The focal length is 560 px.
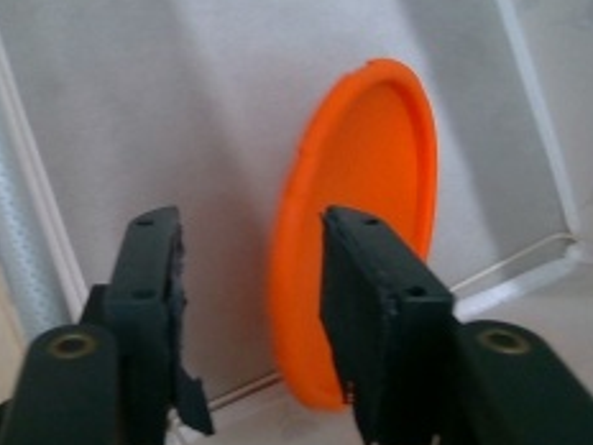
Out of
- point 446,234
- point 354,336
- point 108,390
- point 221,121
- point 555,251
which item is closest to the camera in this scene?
point 108,390

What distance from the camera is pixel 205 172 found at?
10.86 inches

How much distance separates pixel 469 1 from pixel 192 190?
0.616 ft

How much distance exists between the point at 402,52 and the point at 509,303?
0.149m

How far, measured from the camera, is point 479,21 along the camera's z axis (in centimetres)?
32.7

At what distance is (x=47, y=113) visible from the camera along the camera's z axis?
24.9cm

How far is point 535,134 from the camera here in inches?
13.33

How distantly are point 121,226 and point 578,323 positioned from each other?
229mm

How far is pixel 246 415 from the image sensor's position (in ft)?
0.928

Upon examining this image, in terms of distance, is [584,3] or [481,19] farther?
[481,19]

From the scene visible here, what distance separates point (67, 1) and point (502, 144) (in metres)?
0.245

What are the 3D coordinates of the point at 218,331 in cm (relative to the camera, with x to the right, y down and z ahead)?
(-4.0, 5.5, 27.9)

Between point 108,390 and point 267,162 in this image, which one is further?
point 267,162

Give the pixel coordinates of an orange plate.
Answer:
[361, 200]

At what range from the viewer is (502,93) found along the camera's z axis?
332 mm

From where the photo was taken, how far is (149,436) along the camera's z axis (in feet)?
0.252

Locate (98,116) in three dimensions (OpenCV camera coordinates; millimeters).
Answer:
(-96, -52, 258)

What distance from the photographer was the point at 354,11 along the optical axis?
30.2cm
